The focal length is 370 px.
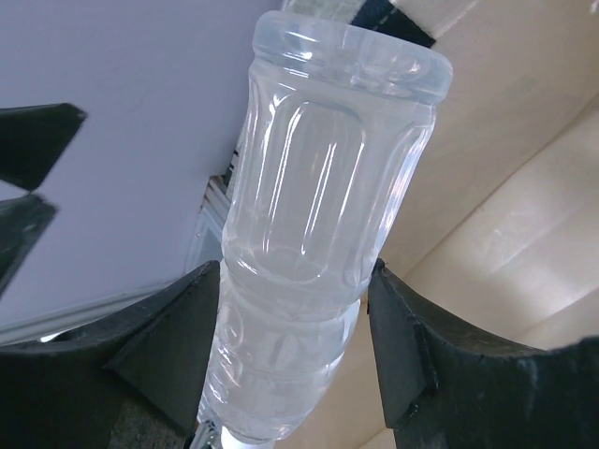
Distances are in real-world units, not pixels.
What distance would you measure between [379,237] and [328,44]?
59 millimetres

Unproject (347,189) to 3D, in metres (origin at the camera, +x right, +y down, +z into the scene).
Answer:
(0.012, -0.010, 0.108)

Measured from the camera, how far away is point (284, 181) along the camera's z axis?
0.11 meters

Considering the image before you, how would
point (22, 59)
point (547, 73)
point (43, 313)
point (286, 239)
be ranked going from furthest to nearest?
point (43, 313) > point (22, 59) > point (547, 73) > point (286, 239)

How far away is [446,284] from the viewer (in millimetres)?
398

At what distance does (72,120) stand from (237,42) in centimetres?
40.3

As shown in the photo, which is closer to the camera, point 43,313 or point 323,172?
point 323,172

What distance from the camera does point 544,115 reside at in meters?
0.26

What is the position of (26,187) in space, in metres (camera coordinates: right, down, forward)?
(-0.191, -0.024, 0.248)

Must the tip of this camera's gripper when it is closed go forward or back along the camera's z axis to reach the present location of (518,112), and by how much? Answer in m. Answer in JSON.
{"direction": "forward", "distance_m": 0.090}

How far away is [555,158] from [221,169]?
559 mm

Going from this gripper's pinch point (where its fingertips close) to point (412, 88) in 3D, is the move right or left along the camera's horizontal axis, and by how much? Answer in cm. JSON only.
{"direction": "right", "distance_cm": 3.4}

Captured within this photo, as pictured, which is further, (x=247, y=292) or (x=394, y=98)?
(x=247, y=292)

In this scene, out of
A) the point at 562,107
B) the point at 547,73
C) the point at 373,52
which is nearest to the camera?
the point at 373,52

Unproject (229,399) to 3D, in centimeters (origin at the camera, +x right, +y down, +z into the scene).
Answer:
(-3.1, 7.1, 14.5)

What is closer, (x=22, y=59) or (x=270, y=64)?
(x=270, y=64)

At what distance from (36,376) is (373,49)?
9.6 centimetres

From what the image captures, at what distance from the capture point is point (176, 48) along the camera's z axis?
518 millimetres

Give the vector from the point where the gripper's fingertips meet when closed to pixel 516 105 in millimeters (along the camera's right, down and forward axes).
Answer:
(137, -92, 79)

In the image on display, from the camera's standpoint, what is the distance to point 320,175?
0.11m

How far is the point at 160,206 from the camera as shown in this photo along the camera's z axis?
2.250ft

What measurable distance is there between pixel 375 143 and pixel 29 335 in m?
0.84

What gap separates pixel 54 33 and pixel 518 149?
509 millimetres

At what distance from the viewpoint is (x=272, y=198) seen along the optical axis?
0.11m

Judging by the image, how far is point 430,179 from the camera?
0.29 meters

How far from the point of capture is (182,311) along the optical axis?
0.10 meters

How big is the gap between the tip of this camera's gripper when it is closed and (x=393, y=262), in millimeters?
259
